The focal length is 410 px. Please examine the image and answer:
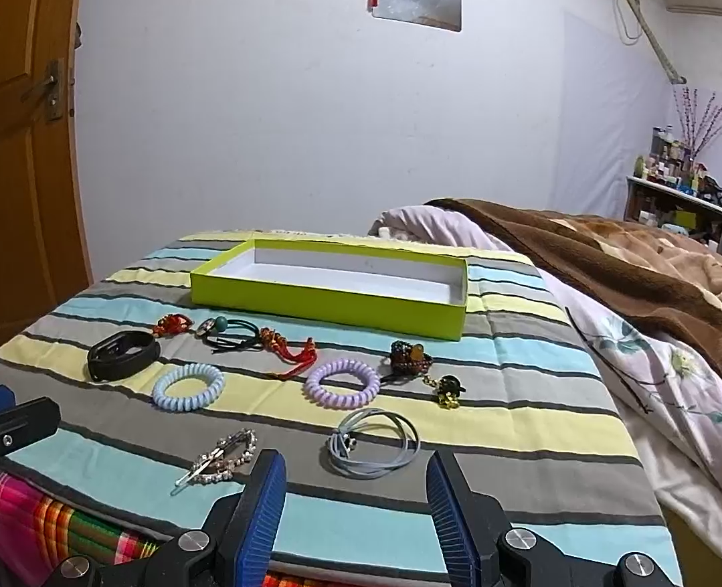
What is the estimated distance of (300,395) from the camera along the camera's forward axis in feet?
0.900

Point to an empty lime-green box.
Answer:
(316,304)

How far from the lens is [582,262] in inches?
28.54

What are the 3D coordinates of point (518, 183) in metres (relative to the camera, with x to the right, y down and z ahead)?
(0.734, -0.537, 1.805)

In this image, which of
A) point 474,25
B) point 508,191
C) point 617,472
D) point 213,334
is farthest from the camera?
point 508,191

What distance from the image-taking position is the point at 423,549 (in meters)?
0.160

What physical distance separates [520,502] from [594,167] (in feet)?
7.441

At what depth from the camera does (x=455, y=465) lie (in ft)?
0.328

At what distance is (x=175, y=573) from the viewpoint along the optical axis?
0.057 m

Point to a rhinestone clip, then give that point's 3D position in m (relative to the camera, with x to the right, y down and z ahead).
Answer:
(218, 462), at (-0.081, 0.093, 0.207)

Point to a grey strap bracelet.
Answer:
(372, 440)

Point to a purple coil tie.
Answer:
(341, 383)

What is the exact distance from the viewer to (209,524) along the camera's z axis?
0.247 feet

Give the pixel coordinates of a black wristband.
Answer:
(122, 355)

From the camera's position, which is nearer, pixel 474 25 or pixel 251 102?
pixel 251 102

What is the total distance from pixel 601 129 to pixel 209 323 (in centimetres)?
229.4

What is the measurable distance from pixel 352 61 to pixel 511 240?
1022 millimetres

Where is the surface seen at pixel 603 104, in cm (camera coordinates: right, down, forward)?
(130.8, -108.8, 180.1)

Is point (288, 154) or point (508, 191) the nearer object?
point (288, 154)

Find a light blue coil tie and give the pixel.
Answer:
(187, 386)

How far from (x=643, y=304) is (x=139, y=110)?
1554 mm

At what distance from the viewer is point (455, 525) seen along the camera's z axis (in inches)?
3.08

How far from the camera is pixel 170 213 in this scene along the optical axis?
137.4cm
